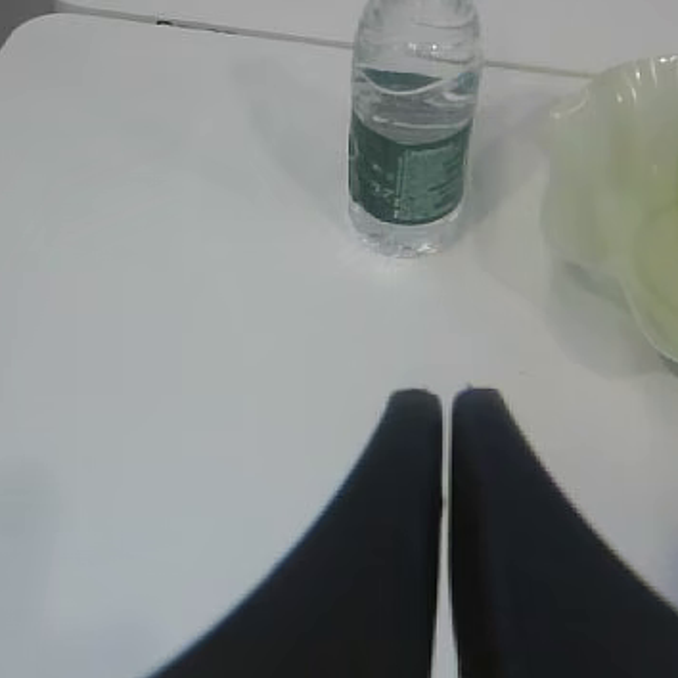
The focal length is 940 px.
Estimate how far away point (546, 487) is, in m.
0.09
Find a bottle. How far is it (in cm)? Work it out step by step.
Location: (416, 67)
Edge pixels: (352, 72), (478, 78)
Span in pixels = √((478 - 352)² + (78 - 72)²) = 126 px
True span ≈ 5.4 cm
Distance = focal length · true span / span in pixels = 940 · 5.4 / 126 = 40.3 cm
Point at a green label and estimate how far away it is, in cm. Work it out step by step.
Location: (408, 184)
Edge pixels: (349, 169), (464, 177)
Span in pixels = √((464 - 349)² + (177 - 169)²) = 115 px
True span ≈ 5.4 cm
Distance = focal length · true span / span in pixels = 940 · 5.4 / 115 = 44.1 cm
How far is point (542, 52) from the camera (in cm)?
60.7
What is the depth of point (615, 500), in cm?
39.0
